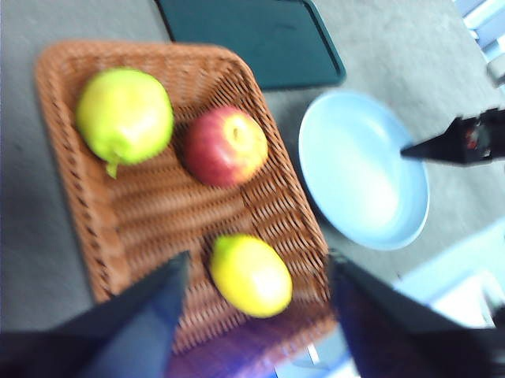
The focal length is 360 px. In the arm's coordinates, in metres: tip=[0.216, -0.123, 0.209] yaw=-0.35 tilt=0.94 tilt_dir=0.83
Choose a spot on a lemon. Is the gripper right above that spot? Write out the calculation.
Lemon: pixel (250, 276)
Going straight down, the gripper lands at: (142, 325)
Error right in the image ≈ 0.065 m
Error up in the image ≈ 0.033 m
Image right, in the arm's axes = (cos(yaw), sin(yaw)) = (cos(-0.35), sin(-0.35)) = (0.939, -0.343)
Image up, in the arm's axes = (-sin(yaw), cos(yaw)) = (0.343, 0.939)
Move = error right × image right + error up × image up = 0.065 × (0.939, -0.343) + 0.033 × (0.343, 0.939) = (0.072, 0.009) m
New position = tip + move = (0.216, -0.123) + (0.072, 0.009) = (0.288, -0.114) m
Distance to move = √(0.072² + 0.009²) = 0.073 m
Lined up (within 0.02 m)? 0.073 ≥ 0.02, so no
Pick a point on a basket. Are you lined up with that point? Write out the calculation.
Basket: pixel (142, 229)
Going straight down, the gripper lands at: (142, 325)
Error right in the image ≈ -0.014 m
Error up in the image ≈ 0.076 m
Image right, in the arm's axes = (cos(yaw), sin(yaw)) = (cos(-0.35), sin(-0.35)) = (0.939, -0.343)
Image up, in the arm's axes = (-sin(yaw), cos(yaw)) = (0.343, 0.939)
Move = error right × image right + error up × image up = -0.014 × (0.939, -0.343) + 0.076 × (0.343, 0.939) = (0.013, 0.076) m
New position = tip + move = (0.216, -0.123) + (0.013, 0.076) = (0.229, -0.047) m
Distance to move = √(0.013² + 0.076²) = 0.077 m
Lined up (within 0.02 m)? 0.077 ≥ 0.02, so no
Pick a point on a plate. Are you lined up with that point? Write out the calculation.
Plate: pixel (364, 169)
Going straight down, the gripper lands at: (142, 325)
Error right in the image ≈ 0.271 m
Error up in the image ≈ 0.219 m
Image right, in the arm's axes = (cos(yaw), sin(yaw)) = (cos(-0.35), sin(-0.35)) = (0.939, -0.343)
Image up, in the arm's axes = (-sin(yaw), cos(yaw)) = (0.343, 0.939)
Move = error right × image right + error up × image up = 0.271 × (0.939, -0.343) + 0.219 × (0.343, 0.939) = (0.330, 0.113) m
New position = tip + move = (0.216, -0.123) + (0.330, 0.113) = (0.546, -0.010) m
Distance to move = √(0.330² + 0.113²) = 0.349 m
Lined up (within 0.02 m)? 0.349 ≥ 0.02, so no
